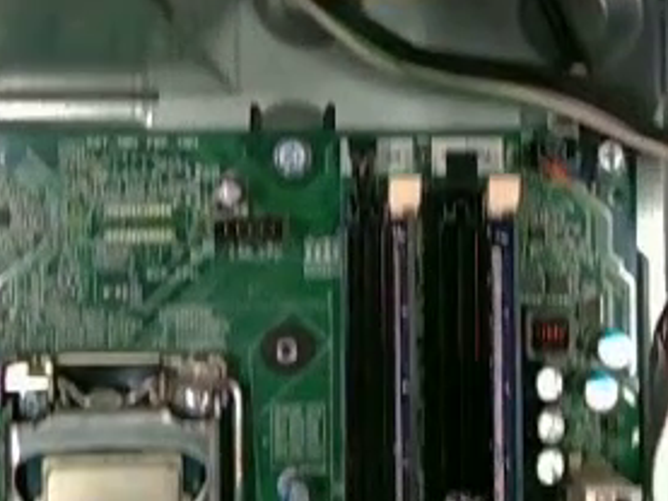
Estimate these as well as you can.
The surface at (625, 468) has a depth from the camera of 21.7 centimeters.
From the viewpoint of this photo, the surface at (572, 27) is 22.5 centimeters away.
In the real scene, the surface at (471, 181) and the surface at (268, 30) are separated by 6.1 centimeters, point to point.
